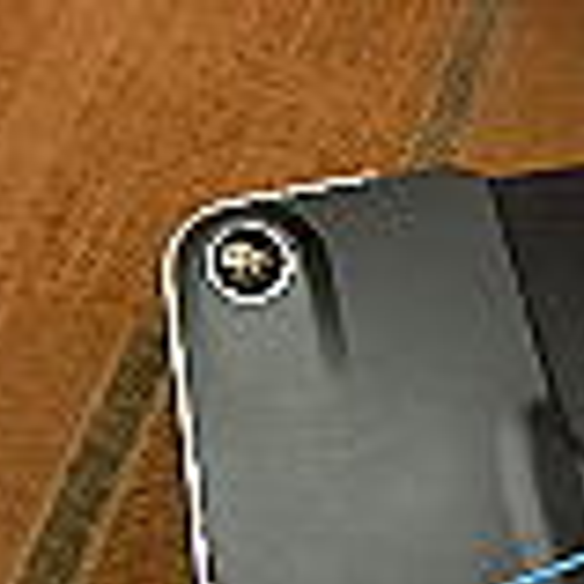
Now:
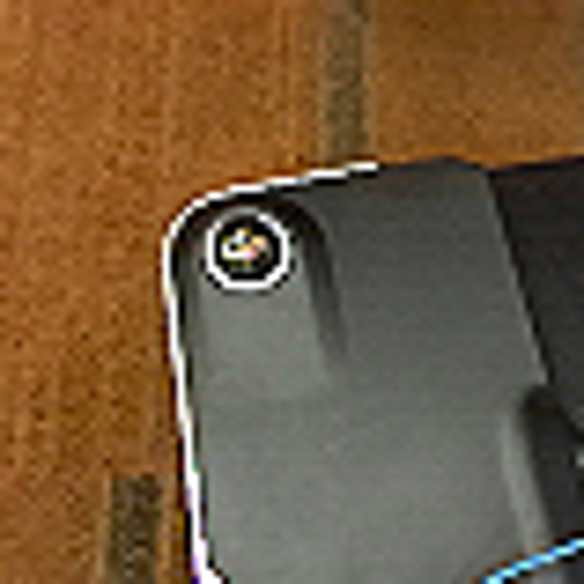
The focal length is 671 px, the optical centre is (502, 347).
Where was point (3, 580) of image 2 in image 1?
[9, 379]
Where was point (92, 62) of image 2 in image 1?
out of view
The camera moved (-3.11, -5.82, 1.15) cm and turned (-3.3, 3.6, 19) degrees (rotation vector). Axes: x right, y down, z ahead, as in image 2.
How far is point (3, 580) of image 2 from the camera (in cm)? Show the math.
Match in image 1: (9, 379)
Lens distortion: small
Corrected for the turn = (9, 379) rotated by (3.3, -3.6, -19) degrees = (-21, 514)
Disparity in y = 514 - 580 = -66 px
Pixels from centre = 514 - 347 = 167 px
Depth = (focal length * move down - pixels from centre * move ahead) / disparity = (671 * (-5.82) - 167 * 1.15) / (-66) = (-3905.22 - 192.05) / (-66) = -4097.27 / (-66) = 62.1 cm
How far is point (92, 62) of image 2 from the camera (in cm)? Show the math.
Match in image 1: out of view, so can't triangulate
Estimated depth: about 72.7 cm
